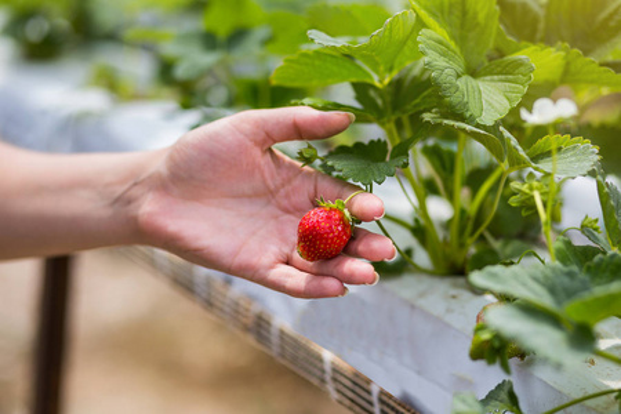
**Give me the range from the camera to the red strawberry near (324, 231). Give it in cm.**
52.3 centimeters

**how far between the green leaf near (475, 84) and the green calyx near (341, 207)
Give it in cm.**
10.8 centimeters

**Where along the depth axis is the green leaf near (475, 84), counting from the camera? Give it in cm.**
51.1 centimeters

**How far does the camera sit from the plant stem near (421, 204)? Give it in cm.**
59.0 centimeters

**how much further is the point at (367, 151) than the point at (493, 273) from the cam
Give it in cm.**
13.6 centimeters

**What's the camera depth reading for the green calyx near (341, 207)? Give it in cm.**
53.1 centimeters

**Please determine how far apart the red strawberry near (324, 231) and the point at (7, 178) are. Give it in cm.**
35.7 centimeters

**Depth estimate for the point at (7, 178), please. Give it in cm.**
75.3 centimeters

